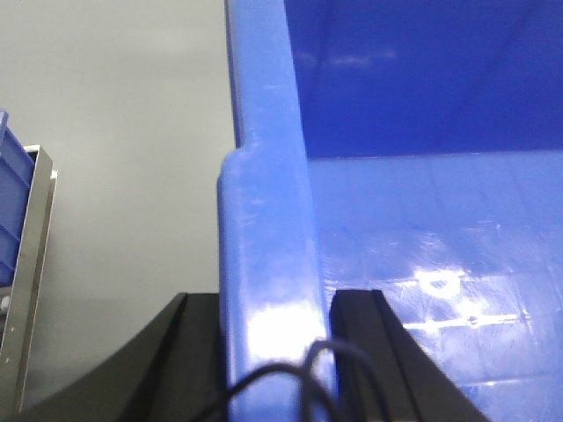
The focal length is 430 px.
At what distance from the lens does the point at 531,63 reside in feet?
0.848

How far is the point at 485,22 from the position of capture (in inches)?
9.02

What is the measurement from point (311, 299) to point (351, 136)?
8.75 inches

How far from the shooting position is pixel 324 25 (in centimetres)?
22.0

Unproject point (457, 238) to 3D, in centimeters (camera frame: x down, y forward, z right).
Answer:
(3.3, 30.5, 13.1)

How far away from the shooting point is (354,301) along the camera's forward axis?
102 millimetres

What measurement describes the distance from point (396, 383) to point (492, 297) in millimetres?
250

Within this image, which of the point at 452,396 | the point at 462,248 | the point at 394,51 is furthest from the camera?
the point at 462,248

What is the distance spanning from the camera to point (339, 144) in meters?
0.315

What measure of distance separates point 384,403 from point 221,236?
2.12 inches

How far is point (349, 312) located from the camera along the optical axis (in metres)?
0.099

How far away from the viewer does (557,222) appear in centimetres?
27.8

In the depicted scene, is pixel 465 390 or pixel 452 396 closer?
pixel 452 396

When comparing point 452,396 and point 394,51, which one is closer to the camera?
point 452,396

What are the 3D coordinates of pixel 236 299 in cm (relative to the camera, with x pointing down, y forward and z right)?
(2.4, 9.8, -0.8)

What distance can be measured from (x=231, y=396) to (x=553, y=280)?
289 mm

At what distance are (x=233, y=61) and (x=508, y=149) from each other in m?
0.277

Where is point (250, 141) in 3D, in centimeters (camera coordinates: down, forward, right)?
(-1.2, 10.2, -0.5)

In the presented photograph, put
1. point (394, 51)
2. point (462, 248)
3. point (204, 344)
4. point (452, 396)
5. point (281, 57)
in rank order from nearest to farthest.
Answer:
point (452, 396) → point (204, 344) → point (281, 57) → point (394, 51) → point (462, 248)

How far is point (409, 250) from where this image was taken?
0.983 ft

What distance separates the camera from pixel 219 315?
10.1 cm

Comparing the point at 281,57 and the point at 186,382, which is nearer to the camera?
the point at 186,382
